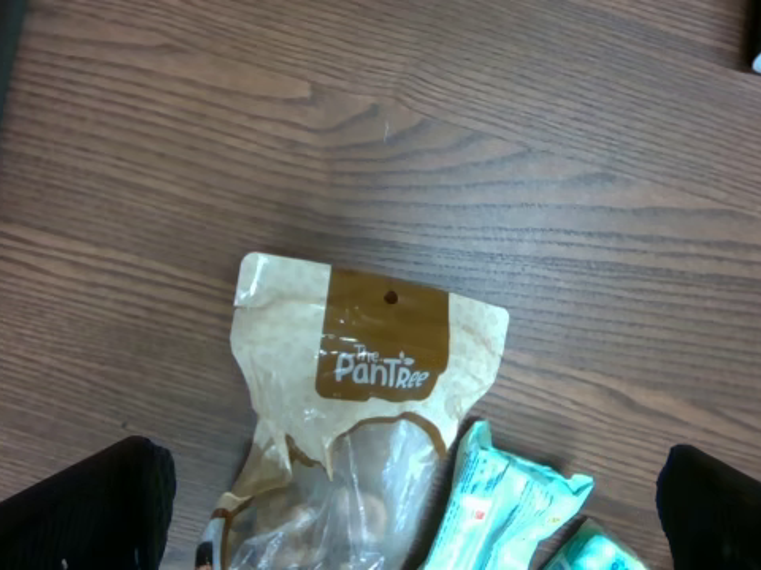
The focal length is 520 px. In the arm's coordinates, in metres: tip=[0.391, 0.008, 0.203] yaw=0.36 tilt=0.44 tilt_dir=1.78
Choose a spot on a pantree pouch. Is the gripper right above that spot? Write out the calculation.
Pantree pouch: pixel (368, 350)
Where the gripper would land: (384, 348)
Offset right in the picture ≈ -0.008 m
Offset up in the picture ≈ 0.000 m
Picture right, in the arm's axes = (cos(yaw), sin(yaw)) = (cos(0.36), sin(0.36)) = (0.936, 0.352)
Picture up, in the arm's axes = (-sin(yaw), cos(yaw)) = (-0.352, 0.936)
Move = offset right × picture right + offset up × picture up = -0.008 × (0.936, 0.352) + 0.000 × (-0.352, 0.936) = (-0.007, -0.003) m
New position = tip + move = (0.391, 0.008) + (-0.007, -0.003) = (0.384, 0.005) m
Distance to move = √((-0.007)² + (-0.003)²) = 0.008 m
Lined up (within 0.02 m)? 0.008 < 0.02, so yes
